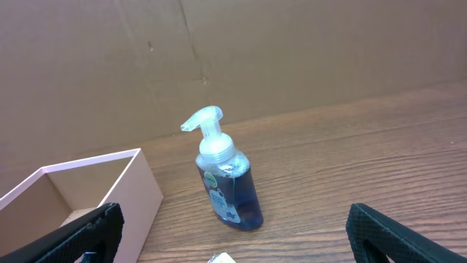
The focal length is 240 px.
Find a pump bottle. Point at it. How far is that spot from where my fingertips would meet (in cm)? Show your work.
Where the fingertips would meet: pixel (230, 217), depth: about 9.5 cm
Pump bottle: pixel (226, 183), depth: about 27.2 cm
Ahead = object depth - fingertip depth = 27.2 - 9.5 = 17.7 cm
Right of the fingertips: about -0.5 cm
Down from the fingertips: about 2.5 cm
Straight-line distance = sqrt(ahead^2 + right^2 + down^2) = sqrt(17.7^2 + (-0.5)^2 + 2.5^2) = 17.9 cm
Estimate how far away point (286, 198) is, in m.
0.350
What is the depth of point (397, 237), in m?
0.067
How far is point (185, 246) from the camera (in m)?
0.314
